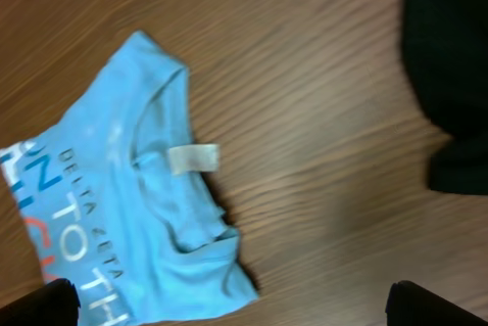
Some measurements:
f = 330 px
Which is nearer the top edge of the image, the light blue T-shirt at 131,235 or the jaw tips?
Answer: the light blue T-shirt at 131,235
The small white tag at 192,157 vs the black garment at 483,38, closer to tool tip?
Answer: the small white tag
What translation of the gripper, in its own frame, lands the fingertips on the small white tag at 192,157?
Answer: 3.9 centimetres left, 4.5 centimetres down, 22.6 centimetres forward
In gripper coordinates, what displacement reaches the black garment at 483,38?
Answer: 18.8 centimetres right, 6.3 centimetres up, 19.7 centimetres forward
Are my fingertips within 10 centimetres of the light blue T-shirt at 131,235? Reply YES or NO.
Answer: NO
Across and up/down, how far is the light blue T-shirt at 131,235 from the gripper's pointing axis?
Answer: 10.1 centimetres left, 11.9 centimetres down
